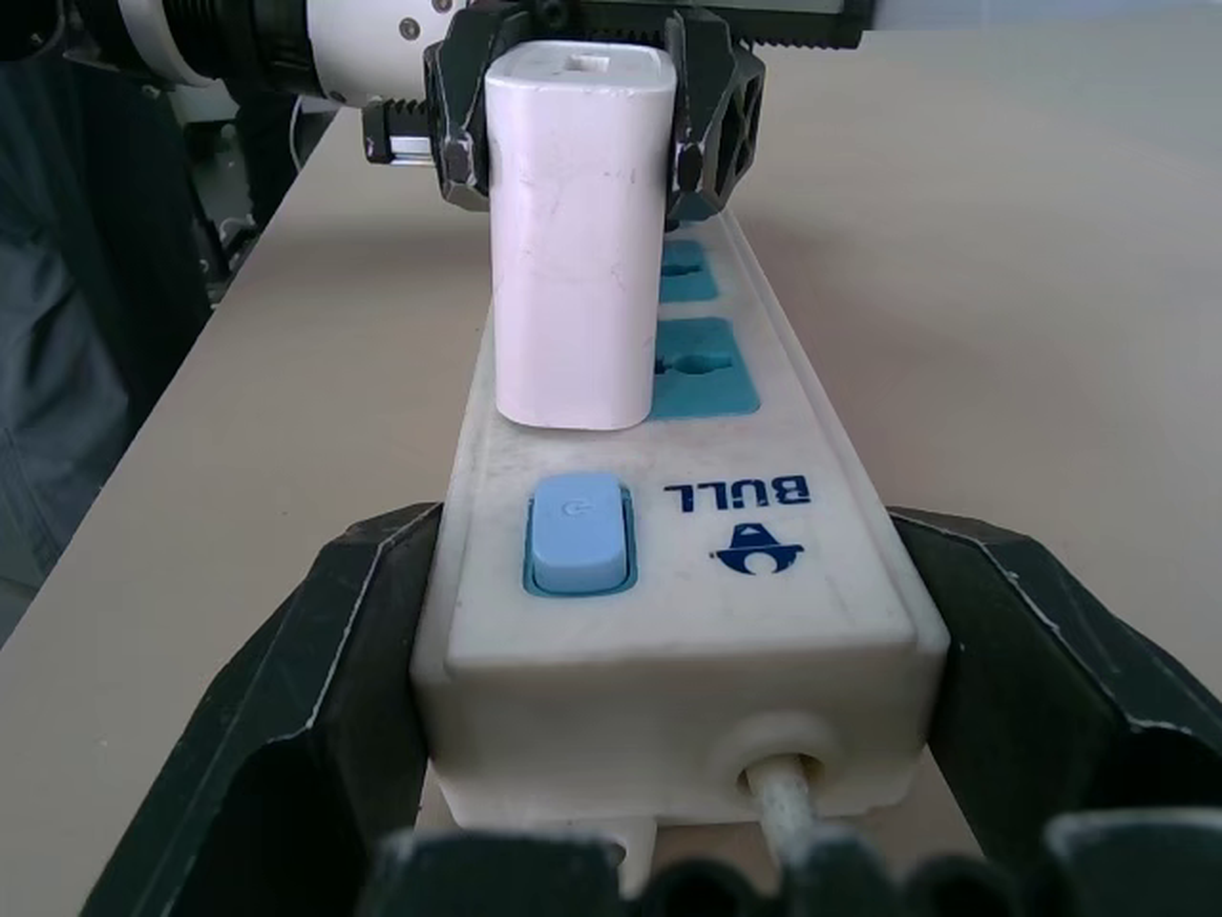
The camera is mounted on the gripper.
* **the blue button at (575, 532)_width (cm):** 1.2
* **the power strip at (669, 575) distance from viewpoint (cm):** 8.2
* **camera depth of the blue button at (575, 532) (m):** 0.084
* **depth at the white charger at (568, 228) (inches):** 3.7
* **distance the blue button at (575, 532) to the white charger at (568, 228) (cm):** 3.8
